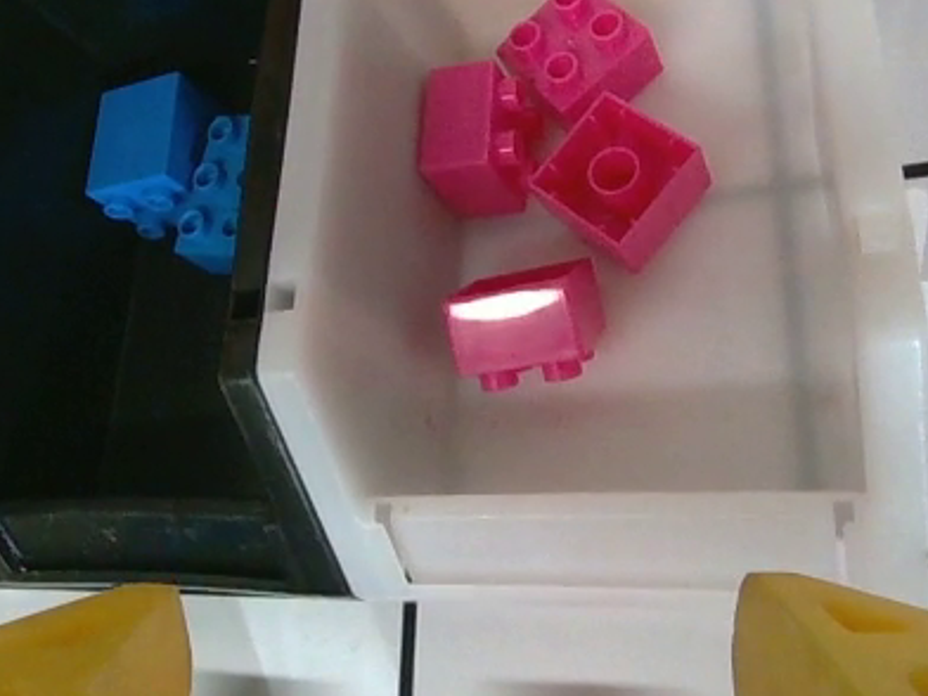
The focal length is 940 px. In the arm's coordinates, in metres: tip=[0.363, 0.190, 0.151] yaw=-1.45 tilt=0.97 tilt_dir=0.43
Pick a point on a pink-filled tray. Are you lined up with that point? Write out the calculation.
Pink-filled tray: at (626, 536)
Spot straight below the gripper: (712, 679)
Error right in the image ≈ -0.005 m
Error up in the image ≈ 0.026 m
Image right, in the arm's axes = (cos(yaw), sin(yaw)) = (cos(-1.45), sin(-1.45)) = (0.121, -0.993)
Image up, in the arm's axes = (-sin(yaw), cos(yaw)) = (0.993, 0.121)
Move = error right · image right + error up · image up = -0.005 · (0.121, -0.993) + 0.026 · (0.993, 0.121) = (0.025, 0.008) m
Goal = tip + move = (0.363, 0.190) + (0.025, 0.008) = (0.388, 0.198) m
Length of the move = √(0.025² + 0.008²) = 0.026 m
Lined up (within 0.02 m)? 0.026 ≥ 0.02, so no
